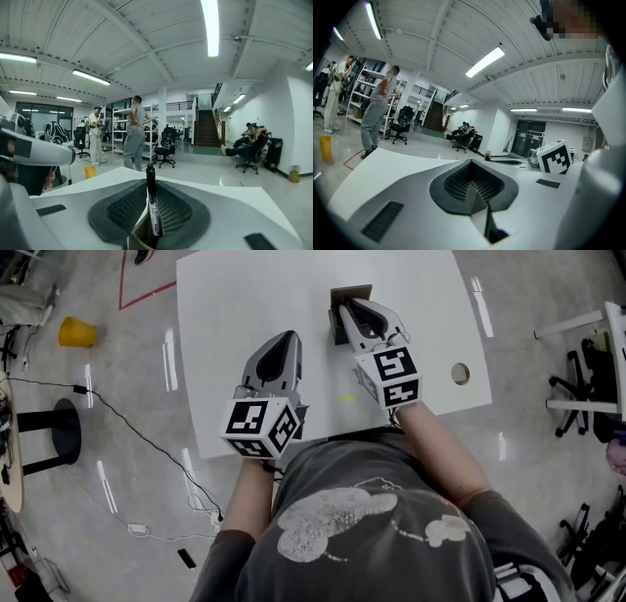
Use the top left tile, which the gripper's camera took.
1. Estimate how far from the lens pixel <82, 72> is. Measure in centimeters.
I'd say 191.1 centimeters.
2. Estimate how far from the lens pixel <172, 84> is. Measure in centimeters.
I'd say 325.8 centimeters.
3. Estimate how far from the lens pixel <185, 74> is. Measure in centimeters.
I'd say 287.9 centimeters.
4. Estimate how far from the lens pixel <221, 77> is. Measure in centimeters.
I'd say 252.6 centimeters.
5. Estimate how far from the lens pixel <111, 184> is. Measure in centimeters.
I'd say 36.4 centimeters.
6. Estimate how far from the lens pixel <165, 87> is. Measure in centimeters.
I'd say 338.3 centimeters.
